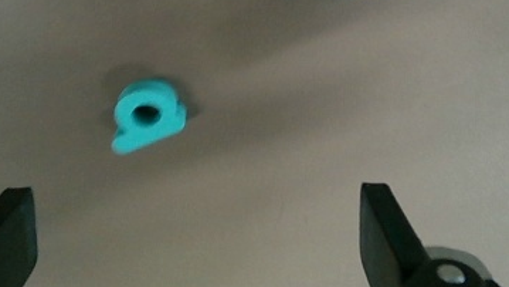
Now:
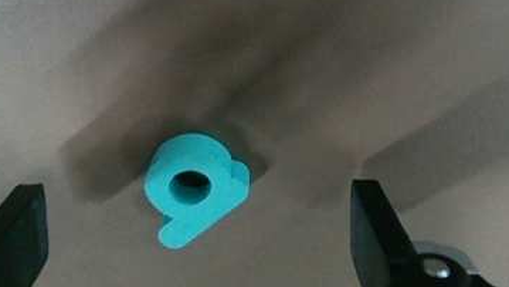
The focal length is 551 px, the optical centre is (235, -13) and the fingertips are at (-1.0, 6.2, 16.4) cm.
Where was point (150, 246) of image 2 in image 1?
[103, 149]
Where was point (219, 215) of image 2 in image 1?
[160, 136]
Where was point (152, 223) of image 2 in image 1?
[107, 134]
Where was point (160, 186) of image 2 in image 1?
[124, 112]
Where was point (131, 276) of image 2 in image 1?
[79, 167]
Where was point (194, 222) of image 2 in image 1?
[142, 138]
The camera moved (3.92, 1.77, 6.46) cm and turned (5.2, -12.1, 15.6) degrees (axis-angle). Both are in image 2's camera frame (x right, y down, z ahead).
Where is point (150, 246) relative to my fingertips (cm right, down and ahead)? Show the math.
Match in image 1: (103, 149)
Lens distortion: small
Without the rotation = (103, 149) rotated by (-5.2, 12.1, -15.6) degrees = (274, 215)
Parallax in x = 274 − 150 = 124 px
Pixels from centre = 274 − 235 = 39 px
Depth = (focal length × move right − pixels from centre × move ahead) / parallax = (551 × 3.92 − 39 × 6.46) / 124 = (2159.92 − 251.94) / 124 = 1907.98 / 124 = 15.4 cm
Right of the camera = (x − centre x) × depth / focal length = (150 − 235) × 15.4 / 551 = -2.4 cm
Down from the camera = (y − centre y) × depth / focal length = (246 − (-13)) × 15.4 / 551 = 7.2 cm
From the fingertips = (right, down, depth) − fingertips = (-2.4, 7.2, 15.4) − (-1.0, 6.2, 16.4) = (-1.4, 1.0, -1.0) cm
Between the fingers? yes
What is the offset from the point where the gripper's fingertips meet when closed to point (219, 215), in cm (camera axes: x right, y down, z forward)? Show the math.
Match in image 1: (160, 136)
Lens distortion: small
Without the rotation = (160, 136) rotated by (-5.2, 12.1, -15.6) degrees = (326, 190)
Parallax in x = 326 − 219 = 107 px
Pixels from centre = 326 − 235 = 91 px
Depth = (focal length × move right − pixels from centre × move ahead) / parallax = (551 × 3.92 − 91 × 6.46) / 107 = (2159.92 − 587.86) / 107 = 1572.06 / 107 = 14.7 cm
Right of the camera = (x − centre x) × depth / focal length = (219 − 235) × 14.7 / 551 = -0.4 cm
Down from the camera = (y − centre y) × depth / focal length = (215 − (-13)) × 14.7 / 551 = 6.1 cm
From the fingertips = (right, down, depth) − fingertips = (-0.4, 6.1, 14.7) − (-1.0, 6.2, 16.4) = (0.6, -0.1, -1.7) cm
Between the fingers? yes
